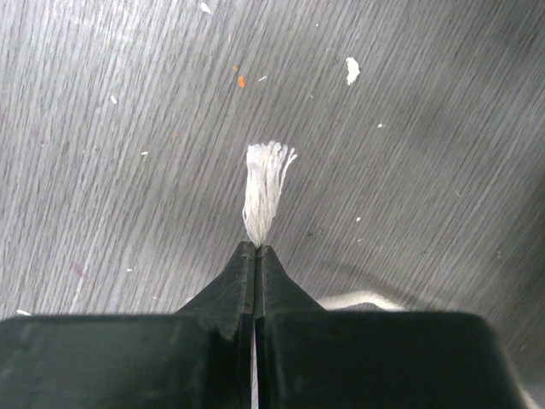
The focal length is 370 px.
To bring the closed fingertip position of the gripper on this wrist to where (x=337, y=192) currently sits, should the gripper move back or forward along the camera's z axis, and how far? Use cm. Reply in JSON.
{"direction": "forward", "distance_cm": 2.3}

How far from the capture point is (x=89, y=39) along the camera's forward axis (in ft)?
0.440

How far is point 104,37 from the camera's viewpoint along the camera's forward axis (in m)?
0.135

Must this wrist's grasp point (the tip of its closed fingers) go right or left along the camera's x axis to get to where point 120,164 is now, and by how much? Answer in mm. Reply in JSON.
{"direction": "left", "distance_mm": 57}

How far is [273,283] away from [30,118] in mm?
116

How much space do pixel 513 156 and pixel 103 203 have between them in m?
0.192

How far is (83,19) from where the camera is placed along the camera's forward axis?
13.2 cm

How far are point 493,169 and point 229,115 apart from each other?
130 mm

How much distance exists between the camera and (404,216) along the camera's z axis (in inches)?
7.19

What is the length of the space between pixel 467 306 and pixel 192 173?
17.0 cm

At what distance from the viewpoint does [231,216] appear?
6.62 inches

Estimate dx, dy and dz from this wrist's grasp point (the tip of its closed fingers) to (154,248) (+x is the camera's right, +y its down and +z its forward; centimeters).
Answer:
(-4.7, 0.0, 1.9)

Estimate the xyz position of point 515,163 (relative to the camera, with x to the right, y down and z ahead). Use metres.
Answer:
(0.118, -0.020, 0.181)

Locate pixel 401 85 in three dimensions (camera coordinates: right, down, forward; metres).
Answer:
(0.055, -0.051, 0.159)

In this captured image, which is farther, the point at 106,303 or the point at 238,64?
the point at 106,303

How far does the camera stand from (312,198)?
17.1 centimetres

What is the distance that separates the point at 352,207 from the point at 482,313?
11.1cm

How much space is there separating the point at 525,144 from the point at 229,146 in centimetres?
14.2

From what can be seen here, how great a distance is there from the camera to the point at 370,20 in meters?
0.147

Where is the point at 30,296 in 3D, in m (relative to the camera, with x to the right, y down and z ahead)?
(-0.113, 0.043, 0.166)

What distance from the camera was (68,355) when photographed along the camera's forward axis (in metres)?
0.032

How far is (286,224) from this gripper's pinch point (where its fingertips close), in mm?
30

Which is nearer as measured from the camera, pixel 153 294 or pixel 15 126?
pixel 15 126

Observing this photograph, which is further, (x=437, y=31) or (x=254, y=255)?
(x=437, y=31)

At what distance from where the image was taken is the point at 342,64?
152 mm

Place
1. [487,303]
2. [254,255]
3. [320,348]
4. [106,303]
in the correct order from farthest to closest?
[487,303], [106,303], [254,255], [320,348]

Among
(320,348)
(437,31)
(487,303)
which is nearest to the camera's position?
(320,348)
